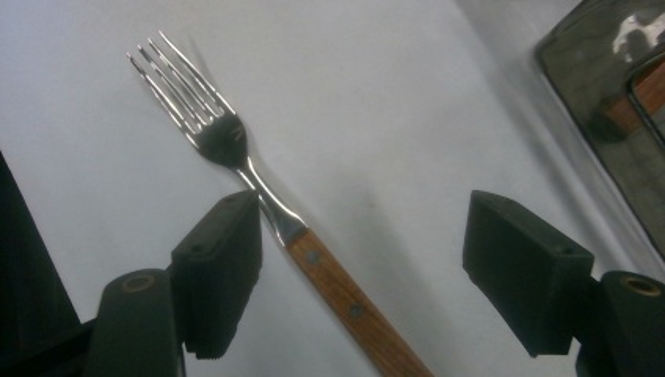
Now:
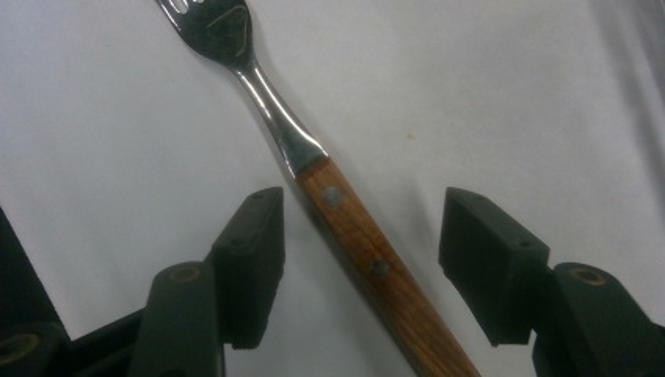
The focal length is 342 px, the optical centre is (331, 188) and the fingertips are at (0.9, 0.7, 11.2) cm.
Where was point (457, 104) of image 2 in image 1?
[405, 177]
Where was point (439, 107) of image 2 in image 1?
[392, 180]
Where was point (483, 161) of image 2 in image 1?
[432, 218]
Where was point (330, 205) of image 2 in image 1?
[312, 264]
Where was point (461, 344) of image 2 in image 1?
[433, 372]
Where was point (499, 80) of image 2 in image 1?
[436, 156]
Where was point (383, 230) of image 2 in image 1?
[356, 280]
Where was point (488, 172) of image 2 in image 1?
[437, 226]
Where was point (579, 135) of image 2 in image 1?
[506, 191]
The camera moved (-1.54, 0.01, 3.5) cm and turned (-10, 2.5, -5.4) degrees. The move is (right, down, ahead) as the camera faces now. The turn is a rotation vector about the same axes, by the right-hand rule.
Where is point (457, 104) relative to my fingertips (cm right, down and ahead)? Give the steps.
Same point in image 1: (405, 177)
Lens distortion: small
With the camera's turn undone = (405, 177) rotated by (10, -2.5, 5.4) degrees = (394, 123)
Parallax in x = 394 - 457 = -63 px
Pixels from centre = 394 - 331 = 63 px
Depth = (focal length · move right - pixels from centre · move ahead) / parallax = (342 · (-1.54) - 63 · 3.5) / (-63) = (-526.68 - 220.5) / (-63) = -747.18 / (-63) = 11.9 cm
Right of the camera = (x - centre x) · depth / focal length = (457 - 331) · 11.9 / 342 = 4.4 cm
Down from the camera = (y - centre y) · depth / focal length = (104 - 188) · 11.9 / 342 = -2.9 cm
Offset = (right, down, depth) - fingertips = (4.4, -2.9, 11.9) - (0.9, 0.7, 11.2) = (3.5, -3.6, 0.7) cm
Would the fingertips close on that exact spot? no
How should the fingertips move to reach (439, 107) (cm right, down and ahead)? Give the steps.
Same point in image 1: (392, 180)
Lens distortion: small
With the camera's turn undone = (392, 180) rotated by (10, -2.5, 5.4) degrees = (381, 125)
Parallax in x = 381 - 439 = -58 px
Pixels from centre = 381 - 331 = 50 px
Depth = (focal length · move right - pixels from centre · move ahead) / parallax = (342 · (-1.54) - 50 · 3.5) / (-58) = (-526.68 - 175) / (-58) = -701.68 / (-58) = 12.1 cm
Right of the camera = (x - centre x) · depth / focal length = (439 - 331) · 12.1 / 342 = 3.8 cm
Down from the camera = (y - centre y) · depth / focal length = (107 - 188) · 12.1 / 342 = -2.9 cm
Offset = (right, down, depth) - fingertips = (3.8, -2.9, 12.1) - (0.9, 0.7, 11.2) = (2.9, -3.6, 0.9) cm
Would the fingertips close on that exact spot? no
